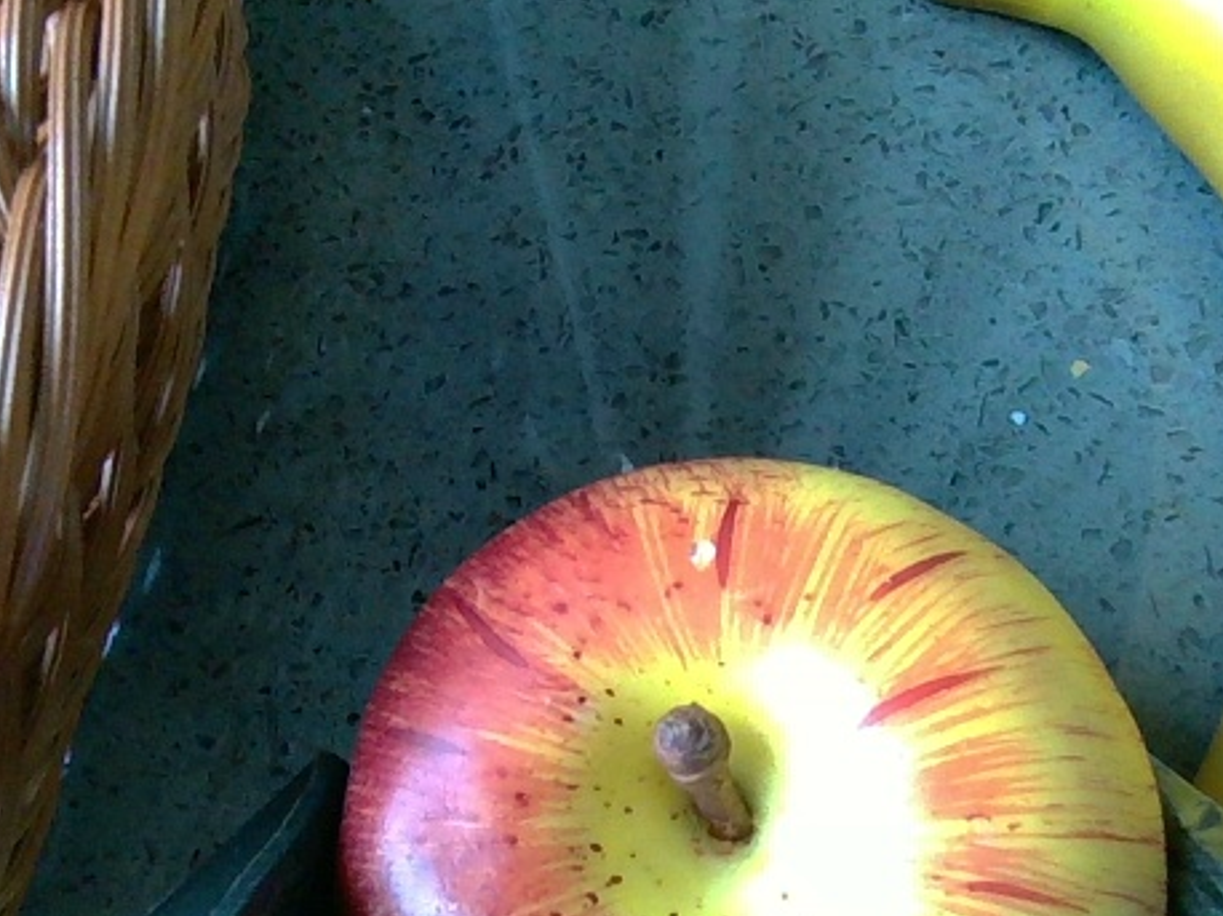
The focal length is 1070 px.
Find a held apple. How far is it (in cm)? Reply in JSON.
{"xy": [759, 791], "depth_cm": 8.2}
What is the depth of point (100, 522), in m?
0.11
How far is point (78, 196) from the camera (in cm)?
8.2
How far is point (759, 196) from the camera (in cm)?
16.1
